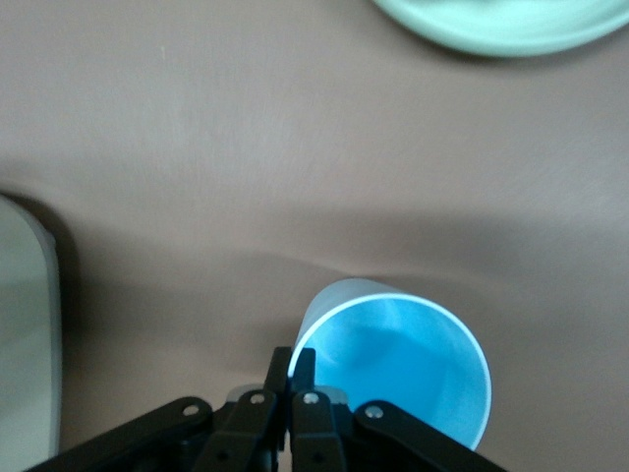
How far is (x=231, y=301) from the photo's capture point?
23.6 cm

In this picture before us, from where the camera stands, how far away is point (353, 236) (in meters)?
0.225

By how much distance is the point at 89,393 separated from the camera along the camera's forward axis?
9.93 inches

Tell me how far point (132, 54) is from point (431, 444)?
0.243 metres

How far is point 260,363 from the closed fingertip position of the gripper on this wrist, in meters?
0.082

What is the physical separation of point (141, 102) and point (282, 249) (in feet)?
0.392

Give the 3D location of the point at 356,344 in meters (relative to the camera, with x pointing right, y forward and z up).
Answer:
(0.023, 0.227, -0.062)

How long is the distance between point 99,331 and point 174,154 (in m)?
0.125

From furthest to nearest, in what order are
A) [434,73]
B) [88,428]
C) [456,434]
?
1. [88,428]
2. [434,73]
3. [456,434]

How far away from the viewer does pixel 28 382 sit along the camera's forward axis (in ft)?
0.684

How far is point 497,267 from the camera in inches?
8.76

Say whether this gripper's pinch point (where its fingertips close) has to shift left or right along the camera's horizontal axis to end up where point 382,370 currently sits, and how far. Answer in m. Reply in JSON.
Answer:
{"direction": "right", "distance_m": 0.046}

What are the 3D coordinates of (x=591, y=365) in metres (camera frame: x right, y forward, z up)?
(0.165, 0.227, -0.075)

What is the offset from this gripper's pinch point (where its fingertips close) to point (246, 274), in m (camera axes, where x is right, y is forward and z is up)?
(-0.033, 0.069, 0.041)

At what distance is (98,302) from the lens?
24.2 centimetres

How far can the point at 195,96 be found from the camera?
8.65 inches

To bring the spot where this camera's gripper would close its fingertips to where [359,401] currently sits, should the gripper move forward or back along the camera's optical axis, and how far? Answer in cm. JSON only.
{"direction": "forward", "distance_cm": 3.1}

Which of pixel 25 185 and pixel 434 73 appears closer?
pixel 434 73

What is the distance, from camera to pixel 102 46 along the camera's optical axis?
0.219m

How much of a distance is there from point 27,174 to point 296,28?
7.32 inches

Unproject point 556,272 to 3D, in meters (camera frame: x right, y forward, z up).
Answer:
(0.140, 0.221, -0.019)

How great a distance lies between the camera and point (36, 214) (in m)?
0.237

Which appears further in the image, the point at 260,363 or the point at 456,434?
the point at 260,363

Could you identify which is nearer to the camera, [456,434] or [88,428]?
[456,434]

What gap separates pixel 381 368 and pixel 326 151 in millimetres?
126

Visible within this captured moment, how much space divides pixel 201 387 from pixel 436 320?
0.527 feet

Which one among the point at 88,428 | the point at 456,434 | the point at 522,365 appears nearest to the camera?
the point at 456,434
